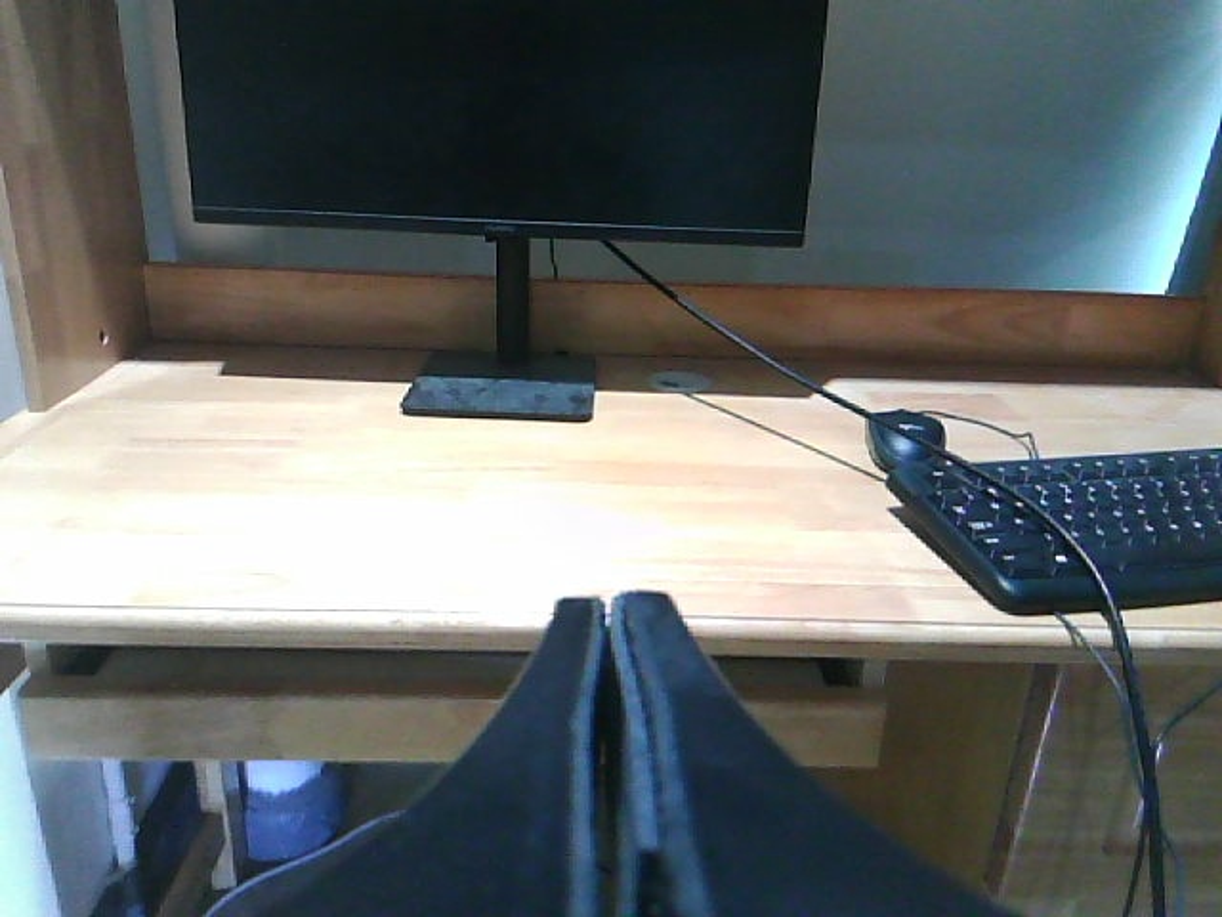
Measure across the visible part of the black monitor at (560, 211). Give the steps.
Real size ≈ 53.7 cm
Endpoints: (193, 211), (806, 211)
Size in pixels = 806 − 193 = 613 px
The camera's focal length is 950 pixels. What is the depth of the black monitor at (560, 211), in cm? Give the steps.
Depth = focal length × real size / size in pixels = 950 × 53.7 / 613 = 83.2 cm
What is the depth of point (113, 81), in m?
0.918
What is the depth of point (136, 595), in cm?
56.2
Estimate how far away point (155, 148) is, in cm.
99.9
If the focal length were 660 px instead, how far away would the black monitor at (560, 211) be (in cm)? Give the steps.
Depth = focal length × real size / size in pixels = 660 × 53.7 / 613 = 57.8 cm
